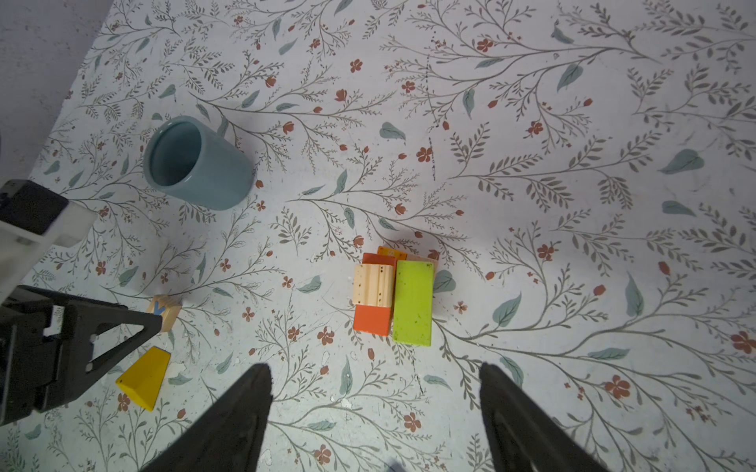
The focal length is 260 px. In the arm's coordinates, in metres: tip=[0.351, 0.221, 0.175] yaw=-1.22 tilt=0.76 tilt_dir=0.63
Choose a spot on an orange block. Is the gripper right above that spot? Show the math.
Orange block: at (371, 317)
Going straight down, the gripper lands at: (411, 341)
Offset right in the image ≈ -0.031 m
Offset up in the image ≈ 0.017 m
Image right, in the arm's axes = (cos(yaw), sin(yaw)) = (cos(-1.22), sin(-1.22)) = (0.344, -0.939)
Image up, in the arm's axes = (-sin(yaw), cos(yaw)) = (0.939, 0.344)
Move = offset right × image right + offset up × image up = -0.031 × (0.344, -0.939) + 0.017 × (0.939, 0.344) = (0.005, 0.035) m
Goal = tip + move = (0.351, 0.221) + (0.005, 0.035) = (0.356, 0.256) m
Distance to move = √(0.005² + 0.035²) = 0.035 m
Lined up (within 0.02 m)? 0.035 ≥ 0.02, so no
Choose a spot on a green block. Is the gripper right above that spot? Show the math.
Green block: at (413, 292)
Going straight down, the gripper lands at: (411, 341)
Offset right in the image ≈ 0.003 m
Offset up in the image ≈ 0.034 m
Image right, in the arm's axes = (cos(yaw), sin(yaw)) = (cos(-1.22), sin(-1.22)) = (0.344, -0.939)
Image up, in the arm's axes = (-sin(yaw), cos(yaw)) = (0.939, 0.344)
Move = offset right × image right + offset up × image up = 0.003 × (0.344, -0.939) + 0.034 × (0.939, 0.344) = (0.033, 0.009) m
Goal = tip + move = (0.351, 0.221) + (0.033, 0.009) = (0.384, 0.230) m
Distance to move = √(0.033² + 0.009²) = 0.034 m
Lined up (within 0.02 m)? 0.034 ≥ 0.02, so no
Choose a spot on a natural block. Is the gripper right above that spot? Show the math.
Natural block: at (161, 303)
Going straight down, the gripper lands at: (411, 341)
Offset right in the image ≈ -0.285 m
Offset up in the image ≈ 0.029 m
Image right, in the arm's axes = (cos(yaw), sin(yaw)) = (cos(-1.22), sin(-1.22)) = (0.344, -0.939)
Image up, in the arm's axes = (-sin(yaw), cos(yaw)) = (0.939, 0.344)
Move = offset right × image right + offset up × image up = -0.285 × (0.344, -0.939) + 0.029 × (0.939, 0.344) = (-0.071, 0.278) m
Goal = tip + move = (0.351, 0.221) + (-0.071, 0.278) = (0.280, 0.499) m
Distance to move = √((-0.071)² + 0.278²) = 0.287 m
Lined up (within 0.02 m)? 0.287 ≥ 0.02, so no
